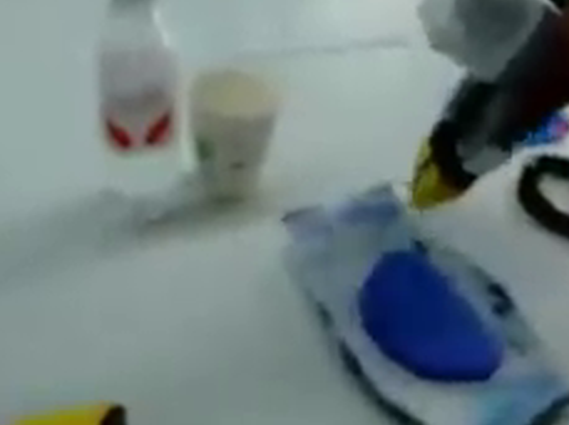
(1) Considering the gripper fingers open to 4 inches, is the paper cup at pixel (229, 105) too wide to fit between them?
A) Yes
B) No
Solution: B
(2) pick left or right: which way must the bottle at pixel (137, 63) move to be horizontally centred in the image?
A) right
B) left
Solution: A
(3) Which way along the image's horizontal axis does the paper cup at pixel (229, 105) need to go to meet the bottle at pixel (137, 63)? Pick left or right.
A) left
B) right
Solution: A
